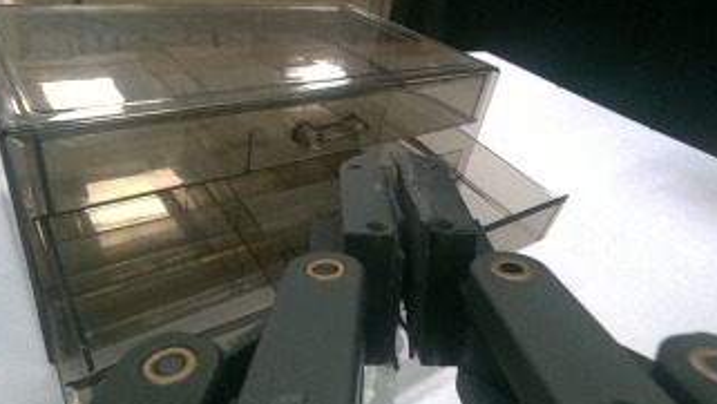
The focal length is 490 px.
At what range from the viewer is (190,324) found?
0.21m

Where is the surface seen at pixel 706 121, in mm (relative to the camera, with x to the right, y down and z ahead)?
(701, -163, 993)

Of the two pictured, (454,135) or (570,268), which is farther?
(570,268)

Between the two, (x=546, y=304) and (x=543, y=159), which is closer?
(x=546, y=304)

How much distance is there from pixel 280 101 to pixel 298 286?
0.13 meters

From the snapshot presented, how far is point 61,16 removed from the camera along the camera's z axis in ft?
0.73

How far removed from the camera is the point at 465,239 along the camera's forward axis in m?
0.08

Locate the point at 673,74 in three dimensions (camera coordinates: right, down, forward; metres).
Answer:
(0.655, -0.266, 1.022)

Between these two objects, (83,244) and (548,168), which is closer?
(83,244)

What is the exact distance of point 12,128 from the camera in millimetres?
132

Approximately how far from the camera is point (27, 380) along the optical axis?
180mm

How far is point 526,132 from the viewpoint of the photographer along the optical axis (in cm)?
48.7

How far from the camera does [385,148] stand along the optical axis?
24.2 cm

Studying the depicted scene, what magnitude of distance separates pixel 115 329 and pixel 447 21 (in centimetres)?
149.5

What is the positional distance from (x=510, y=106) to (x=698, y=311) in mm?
305

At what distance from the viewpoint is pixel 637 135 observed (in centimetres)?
54.6

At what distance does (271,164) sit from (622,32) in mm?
1139

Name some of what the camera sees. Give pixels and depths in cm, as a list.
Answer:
- small handle (329,130): 20.4 cm
